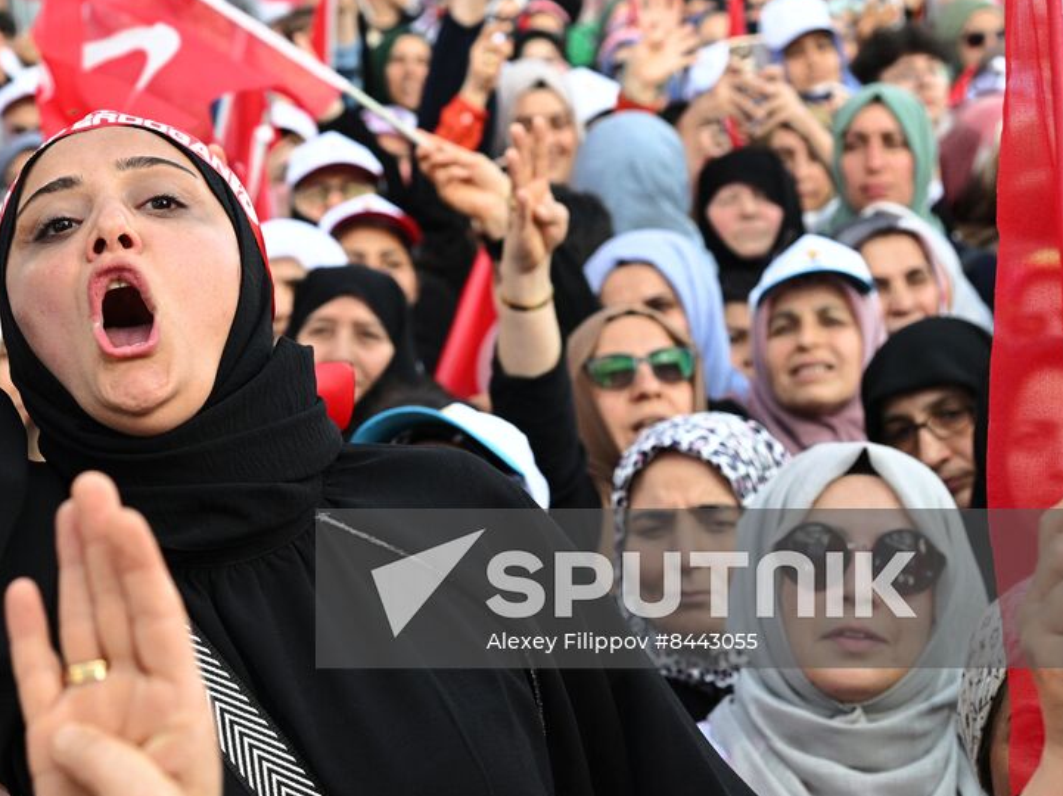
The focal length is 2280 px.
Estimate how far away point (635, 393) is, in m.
4.32
